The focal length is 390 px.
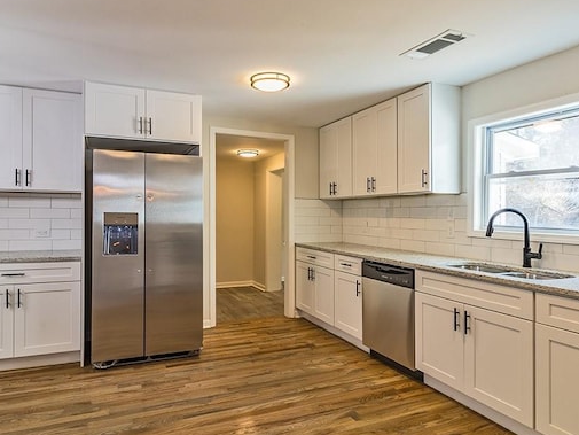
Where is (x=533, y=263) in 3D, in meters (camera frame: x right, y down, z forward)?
(1.70, 0.32, 2.88)

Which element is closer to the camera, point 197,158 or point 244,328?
point 197,158

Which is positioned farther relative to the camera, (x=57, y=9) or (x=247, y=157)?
(x=247, y=157)

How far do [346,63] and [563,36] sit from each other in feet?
4.30

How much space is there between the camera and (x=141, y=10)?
2076 millimetres

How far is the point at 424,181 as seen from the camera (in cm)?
334

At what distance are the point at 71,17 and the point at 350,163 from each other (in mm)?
2953

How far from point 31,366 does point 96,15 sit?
2.79 metres

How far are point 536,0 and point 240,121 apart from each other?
117 inches

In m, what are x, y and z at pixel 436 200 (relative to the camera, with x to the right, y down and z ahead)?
(1.33, -0.16, 3.67)

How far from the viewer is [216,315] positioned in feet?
15.5

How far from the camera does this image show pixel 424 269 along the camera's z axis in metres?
2.88

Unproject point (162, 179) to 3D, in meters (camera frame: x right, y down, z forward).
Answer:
(-1.09, -0.32, 3.30)

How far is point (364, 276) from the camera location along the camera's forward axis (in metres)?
3.53

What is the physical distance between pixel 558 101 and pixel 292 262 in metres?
3.00

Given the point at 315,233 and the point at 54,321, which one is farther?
the point at 315,233

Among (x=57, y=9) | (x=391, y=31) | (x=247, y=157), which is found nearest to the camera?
(x=57, y=9)

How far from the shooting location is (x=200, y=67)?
2.89 meters

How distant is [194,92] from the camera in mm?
3486

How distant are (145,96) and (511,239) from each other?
10.4ft

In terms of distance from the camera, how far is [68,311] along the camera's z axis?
3.20m

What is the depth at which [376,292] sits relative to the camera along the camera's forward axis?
11.1 feet

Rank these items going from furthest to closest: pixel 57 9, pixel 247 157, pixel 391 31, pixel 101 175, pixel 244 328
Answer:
pixel 247 157
pixel 244 328
pixel 101 175
pixel 391 31
pixel 57 9
